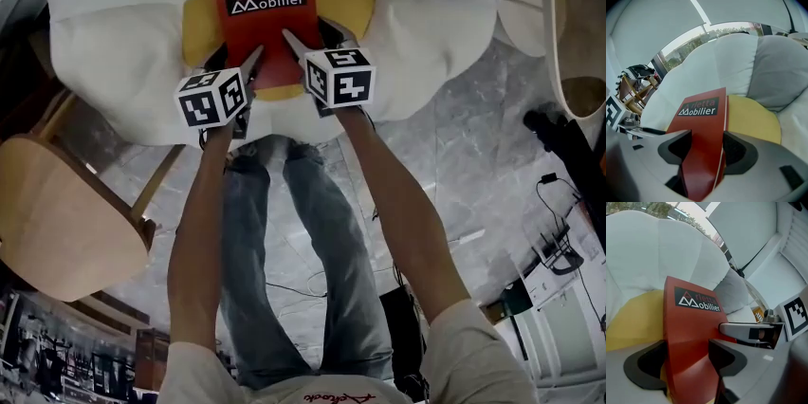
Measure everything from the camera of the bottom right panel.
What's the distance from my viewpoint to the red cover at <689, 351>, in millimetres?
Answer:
Depth: 75 millimetres.
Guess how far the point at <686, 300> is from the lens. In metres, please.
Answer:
Maybe 0.112 metres.
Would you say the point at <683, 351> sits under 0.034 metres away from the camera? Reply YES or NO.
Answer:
NO
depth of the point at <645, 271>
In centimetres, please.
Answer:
It's roughly 13.3 centimetres from the lens.
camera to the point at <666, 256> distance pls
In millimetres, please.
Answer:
The camera is 192 millimetres from the point at <666, 256>.
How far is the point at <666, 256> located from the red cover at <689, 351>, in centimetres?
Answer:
About 28.6 centimetres.
